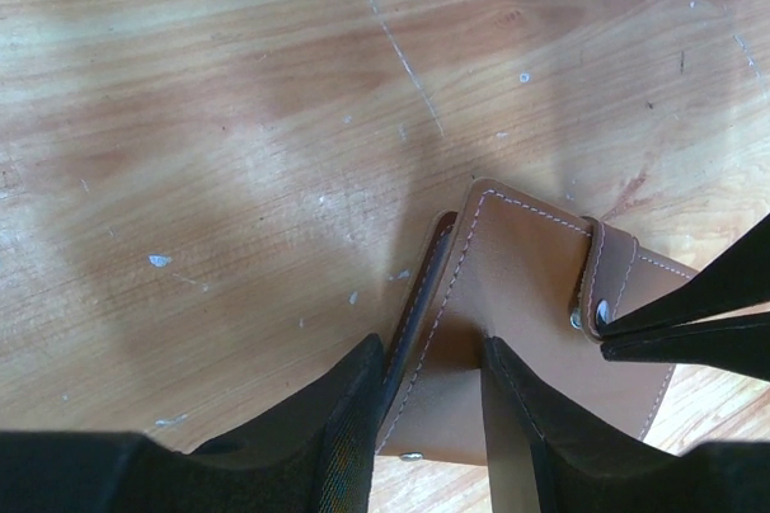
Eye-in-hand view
Input: lateral delta fingertips to the brown card holder at pixel <527, 264>
Output: right: 0.027 m
Input: Compute the distance along the gripper's forward axis from the finger tips to the brown card holder at pixel <527, 264>.
Output: roughly 0.018 m
